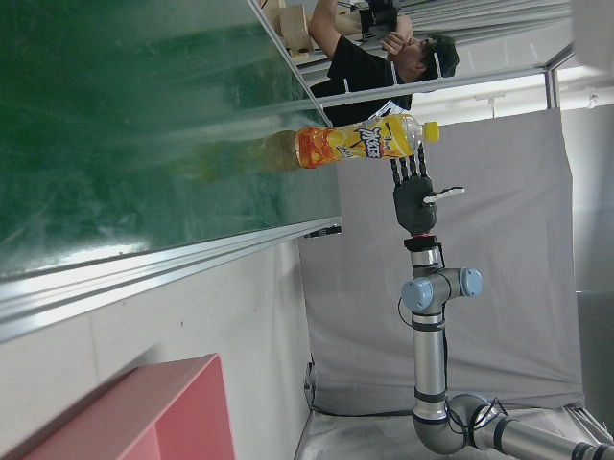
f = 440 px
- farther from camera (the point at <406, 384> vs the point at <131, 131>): The point at <406, 384>
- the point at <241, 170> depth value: 39.1 centimetres
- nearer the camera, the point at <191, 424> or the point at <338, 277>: The point at <191, 424>
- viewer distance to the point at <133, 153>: 21.8 centimetres
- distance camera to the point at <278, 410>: 114.5 centimetres
